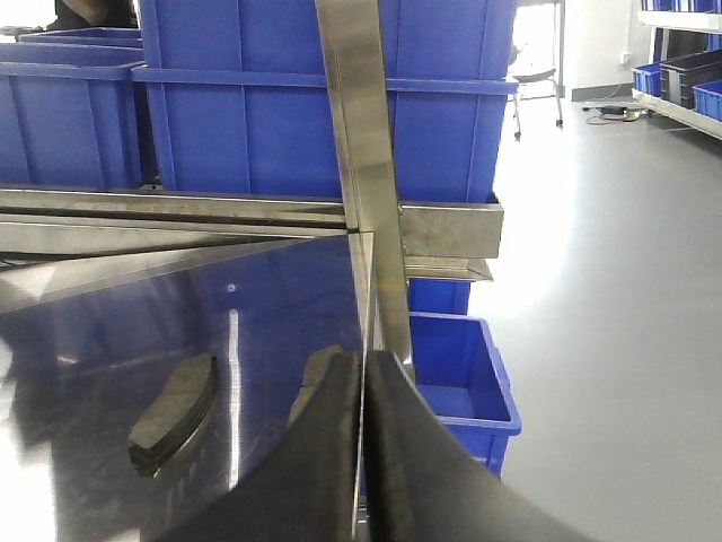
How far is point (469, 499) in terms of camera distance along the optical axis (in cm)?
6.7

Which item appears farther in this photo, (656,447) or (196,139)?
(656,447)

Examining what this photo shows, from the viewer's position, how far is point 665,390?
1.634m

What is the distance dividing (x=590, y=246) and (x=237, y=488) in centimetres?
269.4

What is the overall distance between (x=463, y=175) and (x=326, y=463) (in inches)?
27.22

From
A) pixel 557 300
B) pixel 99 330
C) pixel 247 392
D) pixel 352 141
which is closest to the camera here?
pixel 247 392

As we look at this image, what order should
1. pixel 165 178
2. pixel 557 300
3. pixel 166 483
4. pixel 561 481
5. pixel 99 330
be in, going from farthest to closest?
1. pixel 557 300
2. pixel 561 481
3. pixel 165 178
4. pixel 99 330
5. pixel 166 483

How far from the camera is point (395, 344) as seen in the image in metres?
0.729

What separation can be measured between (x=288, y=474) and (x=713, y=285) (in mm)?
2477

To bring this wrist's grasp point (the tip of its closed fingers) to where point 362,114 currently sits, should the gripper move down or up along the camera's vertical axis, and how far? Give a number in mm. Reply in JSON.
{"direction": "up", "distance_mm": 180}

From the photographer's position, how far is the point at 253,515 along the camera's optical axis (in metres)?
0.063

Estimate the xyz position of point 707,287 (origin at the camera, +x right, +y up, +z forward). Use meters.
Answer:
(1.317, -0.135, 2.132)

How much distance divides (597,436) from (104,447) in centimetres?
142.4

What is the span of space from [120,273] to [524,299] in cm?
179.1

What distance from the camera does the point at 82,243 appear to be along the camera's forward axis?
704 millimetres

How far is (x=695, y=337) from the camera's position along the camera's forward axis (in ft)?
6.075

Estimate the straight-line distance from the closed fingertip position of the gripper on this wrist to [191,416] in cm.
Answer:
28.6

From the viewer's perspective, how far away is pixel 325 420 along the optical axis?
0.087 meters

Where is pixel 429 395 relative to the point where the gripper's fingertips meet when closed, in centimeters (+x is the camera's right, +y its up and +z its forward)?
(16.0, -30.2, 117.2)

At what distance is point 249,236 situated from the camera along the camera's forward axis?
696 millimetres

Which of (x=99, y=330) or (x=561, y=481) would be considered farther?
(x=561, y=481)

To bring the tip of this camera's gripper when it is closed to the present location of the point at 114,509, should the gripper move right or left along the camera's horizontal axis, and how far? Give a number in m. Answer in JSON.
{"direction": "left", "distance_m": 0.138}

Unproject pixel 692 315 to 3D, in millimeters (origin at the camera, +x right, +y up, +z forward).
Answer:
(1162, -224, 1970)

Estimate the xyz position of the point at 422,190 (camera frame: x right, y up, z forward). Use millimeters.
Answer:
(85, 83, 752)

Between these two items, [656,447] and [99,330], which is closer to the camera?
[99,330]

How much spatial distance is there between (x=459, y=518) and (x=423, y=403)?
0.109ft

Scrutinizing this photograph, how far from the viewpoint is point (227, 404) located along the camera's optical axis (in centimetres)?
39.3
